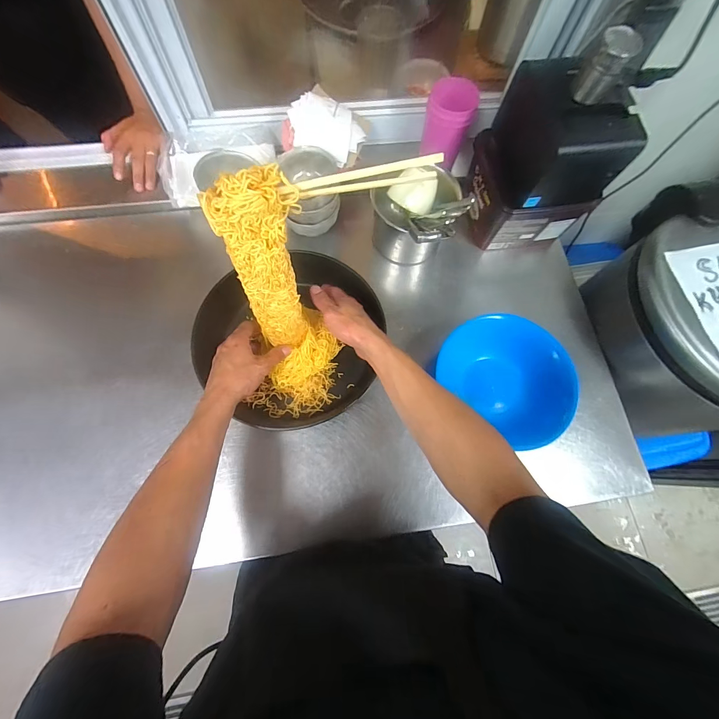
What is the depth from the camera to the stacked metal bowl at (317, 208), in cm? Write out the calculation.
Opposite edges: (304, 147), (318, 236)
Real size across the view ≈ 16.3 cm
Apparent size = sqrt((318 - 304)^2 + (236 - 147)^2) = 90 px
Focal length ≈ 340 px
Depth = focal length * real size / apparent size = 340 * 16.3 / 90 = 61.6 cm
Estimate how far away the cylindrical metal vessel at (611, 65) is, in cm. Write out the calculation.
Opposite edges: (632, 27), (579, 104)
Real size across the view ≈ 12.3 cm
Apparent size = sqrt((632 - 579)^2 + (104 - 27)^2) = 93 px
Depth = focal length * real size / apparent size = 340 * 12.3 / 93 = 45.0 cm
